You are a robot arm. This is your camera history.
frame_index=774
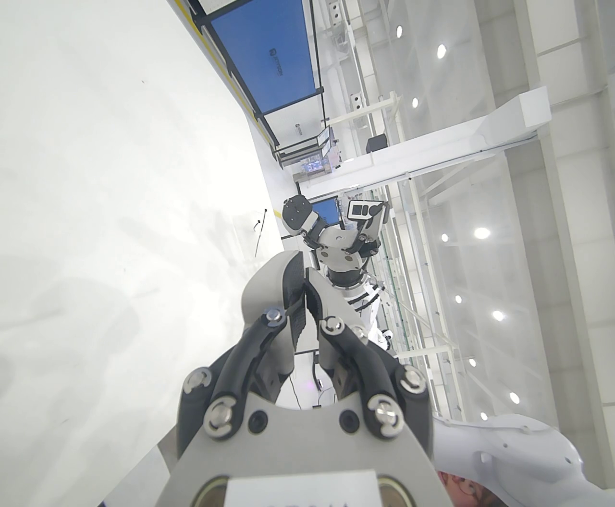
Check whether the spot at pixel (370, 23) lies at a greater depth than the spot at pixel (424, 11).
yes
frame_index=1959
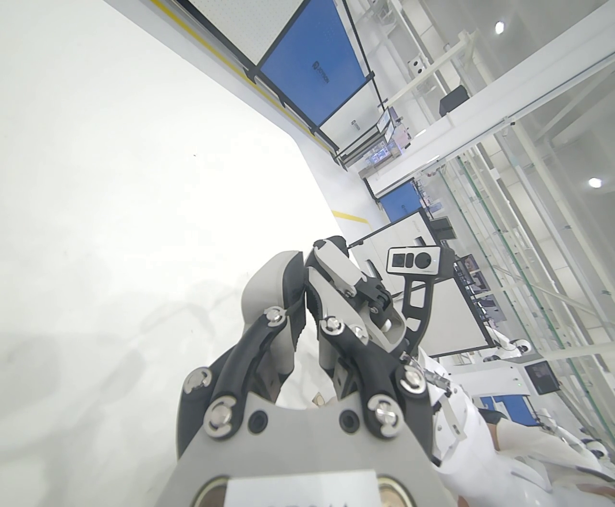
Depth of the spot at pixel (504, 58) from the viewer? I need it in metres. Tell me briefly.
2.88 meters, roughly.
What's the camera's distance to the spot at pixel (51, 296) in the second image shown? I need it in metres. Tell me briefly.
The spot at pixel (51, 296) in the second image shown sits about 0.13 meters away.
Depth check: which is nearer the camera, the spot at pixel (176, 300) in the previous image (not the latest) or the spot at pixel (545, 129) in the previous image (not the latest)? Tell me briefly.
The spot at pixel (176, 300) in the previous image (not the latest) is in front.
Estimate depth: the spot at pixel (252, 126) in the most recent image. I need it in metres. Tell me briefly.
Roughly 0.45 meters from the viewpoint.
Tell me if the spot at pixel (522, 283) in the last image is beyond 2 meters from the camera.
yes
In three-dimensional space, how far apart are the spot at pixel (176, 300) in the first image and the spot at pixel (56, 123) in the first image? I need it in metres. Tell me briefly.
I'd say 0.16 meters.
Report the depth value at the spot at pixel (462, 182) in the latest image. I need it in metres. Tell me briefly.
About 3.66 meters.
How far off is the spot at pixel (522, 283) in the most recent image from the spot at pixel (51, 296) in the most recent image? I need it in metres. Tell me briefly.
About 5.20 meters apart.
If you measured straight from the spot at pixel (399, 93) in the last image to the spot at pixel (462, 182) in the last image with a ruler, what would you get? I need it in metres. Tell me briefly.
That's roughly 1.81 meters.
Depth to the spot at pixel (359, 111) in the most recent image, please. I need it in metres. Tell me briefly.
The camera is 2.43 meters from the spot at pixel (359, 111) in the most recent image.
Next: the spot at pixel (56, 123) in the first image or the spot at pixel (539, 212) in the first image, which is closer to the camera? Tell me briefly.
The spot at pixel (56, 123) in the first image sits closer.
